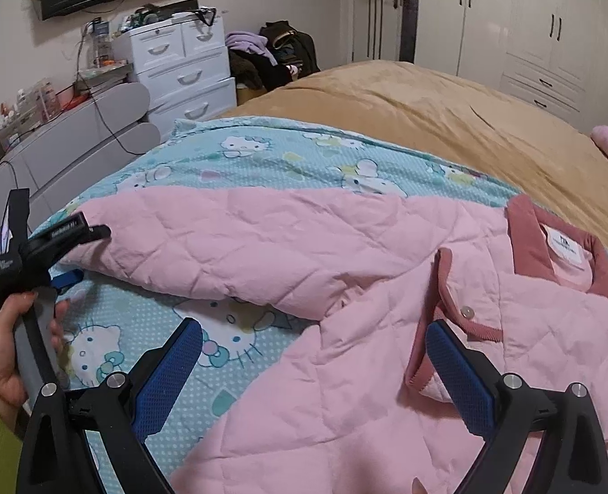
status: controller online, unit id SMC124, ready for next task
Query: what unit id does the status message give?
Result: it's SMC124
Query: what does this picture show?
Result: a pink quilted jacket is spread out on a bed in a bedroom, with black gripper jaws in front and a hand holding another gripper at the left.
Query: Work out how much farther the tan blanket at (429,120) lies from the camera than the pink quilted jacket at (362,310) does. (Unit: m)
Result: 0.367 m
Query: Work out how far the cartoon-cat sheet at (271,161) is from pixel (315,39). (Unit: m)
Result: 2.619 m
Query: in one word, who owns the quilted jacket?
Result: unknown
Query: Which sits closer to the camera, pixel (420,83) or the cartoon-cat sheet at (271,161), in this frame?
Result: The cartoon-cat sheet at (271,161)
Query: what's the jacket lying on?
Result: it's on a bed with a blue cartoon-cat sheet.
